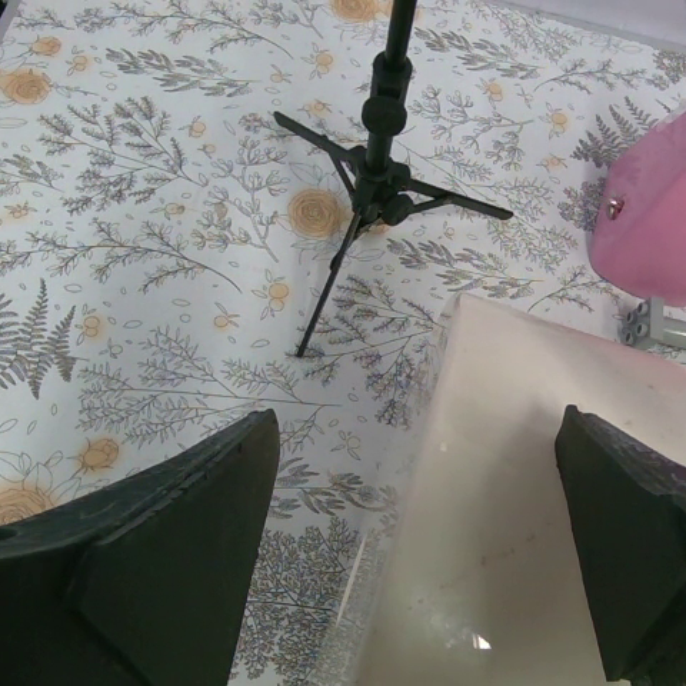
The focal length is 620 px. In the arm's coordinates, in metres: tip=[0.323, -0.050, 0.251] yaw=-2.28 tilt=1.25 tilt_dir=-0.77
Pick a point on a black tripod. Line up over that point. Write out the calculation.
Black tripod: at (380, 185)
Where the gripper would land: (347, 521)
Gap right in the image ≈ 0.007 m
Gap up in the image ≈ 0.190 m
Image right, in the arm's axes = (cos(yaw), sin(yaw)) = (cos(-2.28), sin(-2.28)) = (-0.651, -0.759)
Image up, in the arm's axes = (-sin(yaw), cos(yaw)) = (0.759, -0.651)
Move = gap right * image right + gap up * image up = 0.007 * (-0.651, -0.759) + 0.190 * (0.759, -0.651) = (0.140, -0.129) m
Goal = tip + move = (0.323, -0.050) + (0.140, -0.129) = (0.463, -0.179) m
Length of the move = sqrt(0.140^2 + (-0.129)^2) = 0.190 m
Lined up already (within 0.02 m)? 0.190 >= 0.02, so no
